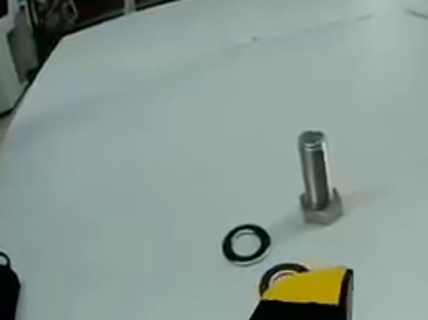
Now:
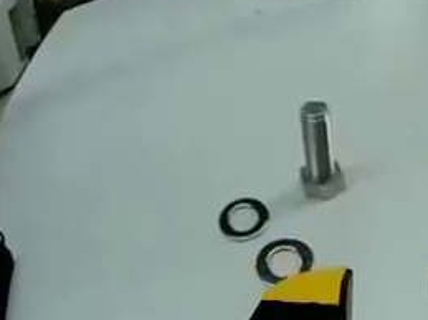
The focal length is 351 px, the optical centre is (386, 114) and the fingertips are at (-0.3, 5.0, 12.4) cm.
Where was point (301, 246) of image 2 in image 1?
[302, 270]
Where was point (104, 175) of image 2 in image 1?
[107, 201]
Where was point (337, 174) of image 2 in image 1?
[336, 200]
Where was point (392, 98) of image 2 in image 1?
[388, 123]
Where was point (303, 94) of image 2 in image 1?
[300, 124]
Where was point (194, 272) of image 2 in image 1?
[198, 296]
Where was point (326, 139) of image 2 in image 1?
[324, 167]
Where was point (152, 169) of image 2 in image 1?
[155, 196]
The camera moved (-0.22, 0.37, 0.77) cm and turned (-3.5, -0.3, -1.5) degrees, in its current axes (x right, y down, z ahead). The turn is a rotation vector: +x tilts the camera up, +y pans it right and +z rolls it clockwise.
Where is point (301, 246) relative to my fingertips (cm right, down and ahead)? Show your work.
Match in image 1: (302, 270)
Lens distortion: too large to triangulate
Estimated depth ≈ 20.7 cm
Right of the camera ≈ -5.4 cm
Down from the camera ≈ 8.4 cm
From the fingertips = (right, down, depth) − fingertips = (-5.4, 8.4, 20.7) − (-0.3, 5.0, 12.4) = (-5.1, 3.4, 8.3) cm
Between the fingers? no
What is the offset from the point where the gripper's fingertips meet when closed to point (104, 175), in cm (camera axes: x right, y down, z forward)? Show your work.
Match in image 1: (107, 201)
Lens distortion: too large to triangulate
Estimated depth ≈ 23.2 cm
Right of the camera ≈ -24.9 cm
Down from the camera ≈ 5.5 cm
From the fingertips = (right, down, depth) − fingertips = (-24.9, 5.5, 23.2) − (-0.3, 5.0, 12.4) = (-24.6, 0.5, 10.8) cm
Between the fingers? no
